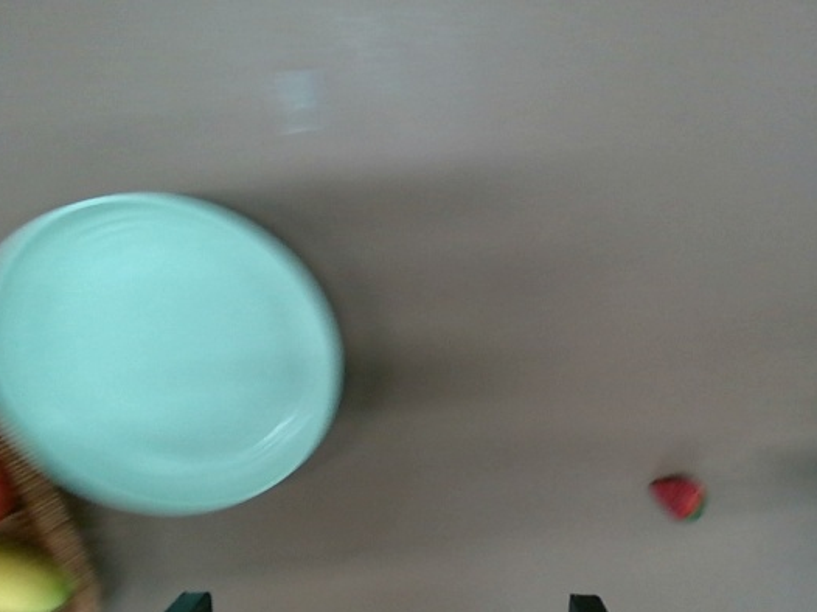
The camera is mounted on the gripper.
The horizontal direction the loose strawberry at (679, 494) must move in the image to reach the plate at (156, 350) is left.
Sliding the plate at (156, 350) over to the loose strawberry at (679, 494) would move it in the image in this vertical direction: down.
